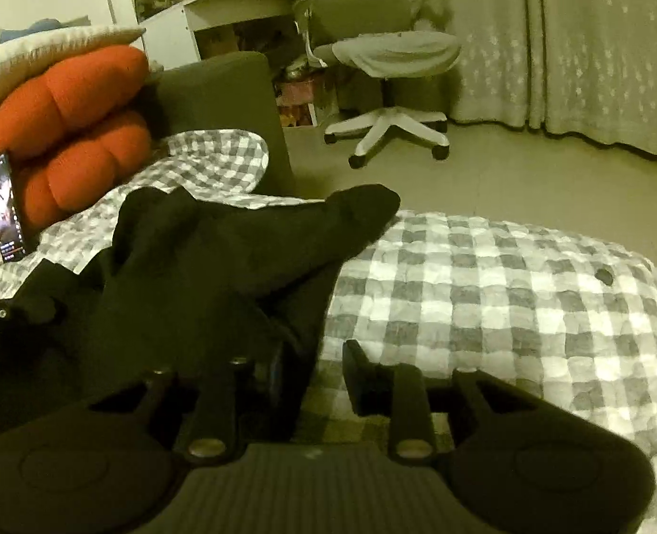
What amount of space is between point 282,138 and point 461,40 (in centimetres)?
113.5

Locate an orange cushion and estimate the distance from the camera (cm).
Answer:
[65,131], 38.4 cm

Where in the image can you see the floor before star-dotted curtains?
(594, 41)

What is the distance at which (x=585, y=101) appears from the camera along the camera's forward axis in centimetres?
108.9

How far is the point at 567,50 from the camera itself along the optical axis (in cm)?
99.0

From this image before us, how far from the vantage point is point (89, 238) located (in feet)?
0.994

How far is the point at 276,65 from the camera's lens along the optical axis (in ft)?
5.077

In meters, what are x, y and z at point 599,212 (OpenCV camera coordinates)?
(0.858, -0.165, 0.862)

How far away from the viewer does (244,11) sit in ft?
3.289

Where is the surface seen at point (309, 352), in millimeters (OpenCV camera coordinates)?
(-9, 42, 169)

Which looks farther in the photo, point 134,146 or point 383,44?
point 383,44

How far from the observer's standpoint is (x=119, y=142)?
440 millimetres

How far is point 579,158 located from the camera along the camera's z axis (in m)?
1.125

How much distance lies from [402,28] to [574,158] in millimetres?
880

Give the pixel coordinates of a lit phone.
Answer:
(5, 207)

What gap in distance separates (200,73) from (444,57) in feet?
2.807

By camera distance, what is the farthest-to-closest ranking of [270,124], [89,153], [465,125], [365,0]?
[465,125]
[365,0]
[270,124]
[89,153]

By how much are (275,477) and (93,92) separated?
21.21 inches

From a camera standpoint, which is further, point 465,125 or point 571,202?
point 465,125

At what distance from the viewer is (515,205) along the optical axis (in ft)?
3.084

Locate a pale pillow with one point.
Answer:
(33, 64)

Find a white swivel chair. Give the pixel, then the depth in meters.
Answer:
[402, 55], 0.945 meters
